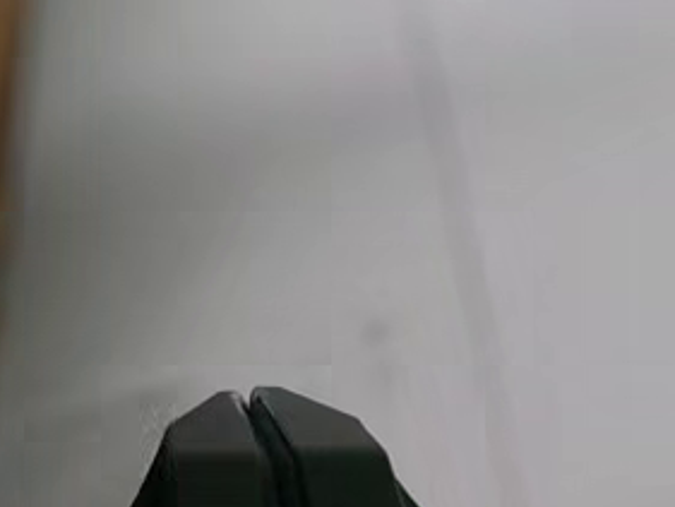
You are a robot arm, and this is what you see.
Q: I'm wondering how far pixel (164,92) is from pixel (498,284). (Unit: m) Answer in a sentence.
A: The 3D distance between pixel (498,284) and pixel (164,92) comes to 0.082m.
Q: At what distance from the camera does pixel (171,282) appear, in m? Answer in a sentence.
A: Seen from the camera, pixel (171,282) lies at a depth of 0.141m.
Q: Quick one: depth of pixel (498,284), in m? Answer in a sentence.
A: Pixel (498,284) appears at a camera distance of 0.194m.
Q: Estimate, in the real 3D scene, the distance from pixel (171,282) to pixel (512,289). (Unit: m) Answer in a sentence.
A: Pixel (171,282) and pixel (512,289) sit about 0.081m from each other.
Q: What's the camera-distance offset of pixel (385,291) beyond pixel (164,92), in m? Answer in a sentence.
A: Seen from the camera, pixel (385,291) lies further off than pixel (164,92) by about 0.030m.
